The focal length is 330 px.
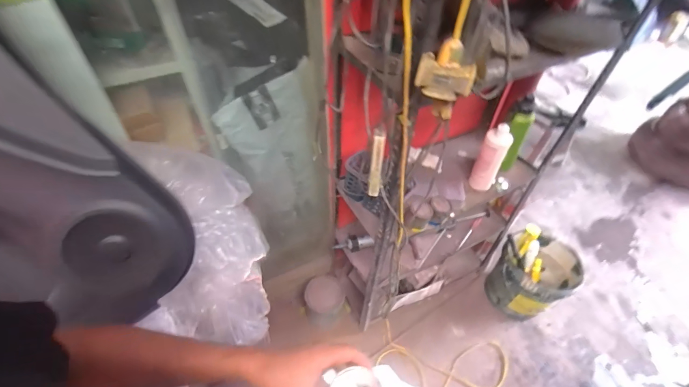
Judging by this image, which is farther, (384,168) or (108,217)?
(384,168)

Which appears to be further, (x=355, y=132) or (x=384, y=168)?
(x=355, y=132)

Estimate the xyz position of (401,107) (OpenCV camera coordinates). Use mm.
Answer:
(103, -157, 593)

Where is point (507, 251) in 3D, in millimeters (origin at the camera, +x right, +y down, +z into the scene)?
(703, 249, 1415)

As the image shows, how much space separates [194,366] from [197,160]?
1.537 feet

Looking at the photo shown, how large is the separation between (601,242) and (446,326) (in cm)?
105.2

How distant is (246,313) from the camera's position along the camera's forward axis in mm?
760

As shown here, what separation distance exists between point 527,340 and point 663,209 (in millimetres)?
1259

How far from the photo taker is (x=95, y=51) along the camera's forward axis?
0.652 m

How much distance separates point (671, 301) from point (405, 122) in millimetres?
1837

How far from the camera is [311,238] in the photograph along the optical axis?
4.375 feet

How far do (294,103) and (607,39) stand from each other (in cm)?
73.1

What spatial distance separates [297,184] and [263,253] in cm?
35.2

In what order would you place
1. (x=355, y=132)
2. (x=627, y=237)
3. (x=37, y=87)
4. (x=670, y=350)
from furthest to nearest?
(x=627, y=237) → (x=670, y=350) → (x=355, y=132) → (x=37, y=87)

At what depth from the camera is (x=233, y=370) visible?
412 millimetres

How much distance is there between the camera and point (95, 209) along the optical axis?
1.669 feet

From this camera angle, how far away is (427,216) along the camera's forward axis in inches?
38.71

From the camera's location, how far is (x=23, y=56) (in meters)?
0.452

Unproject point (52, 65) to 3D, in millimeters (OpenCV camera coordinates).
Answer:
(-493, -217, 546)

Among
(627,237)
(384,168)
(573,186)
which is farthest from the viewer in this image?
(573,186)

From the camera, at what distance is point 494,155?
3.394ft

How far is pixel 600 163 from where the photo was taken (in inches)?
80.36

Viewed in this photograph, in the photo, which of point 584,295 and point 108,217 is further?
point 584,295
